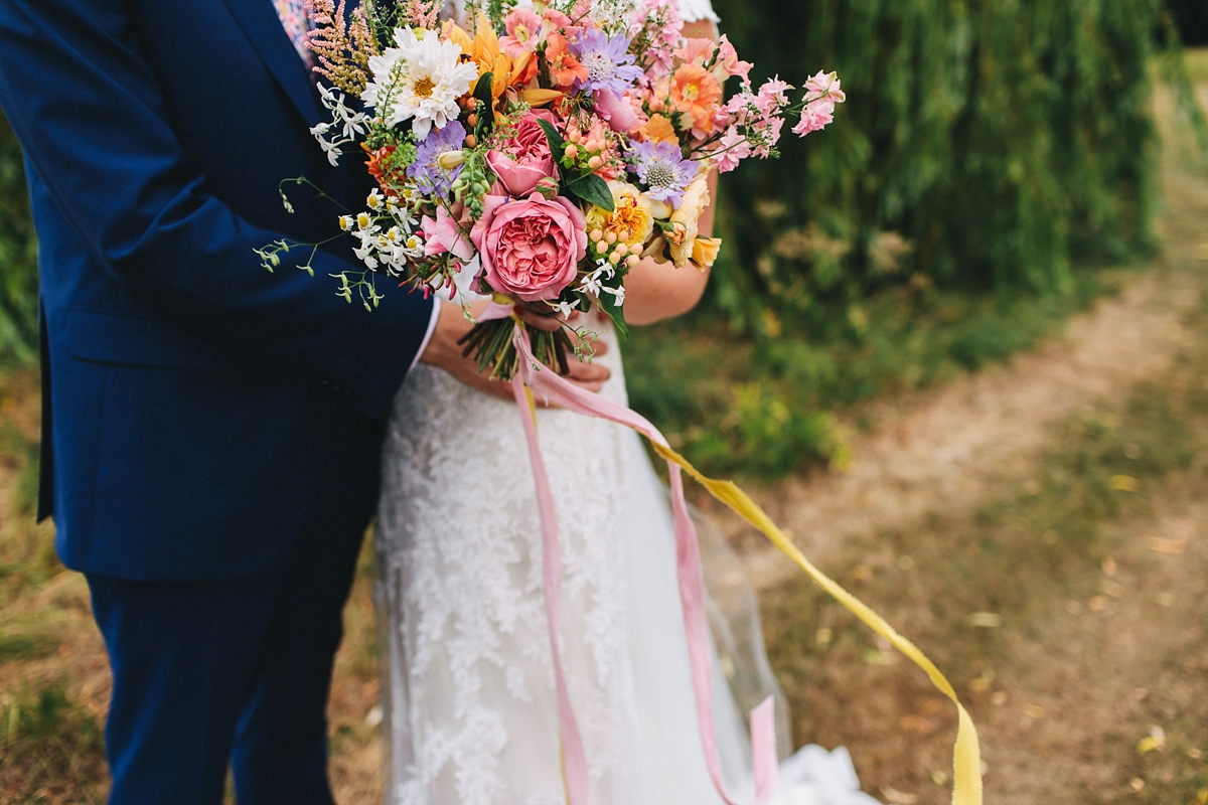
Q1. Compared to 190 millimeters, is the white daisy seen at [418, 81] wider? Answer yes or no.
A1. no

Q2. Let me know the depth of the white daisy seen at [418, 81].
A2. 87.9 centimeters

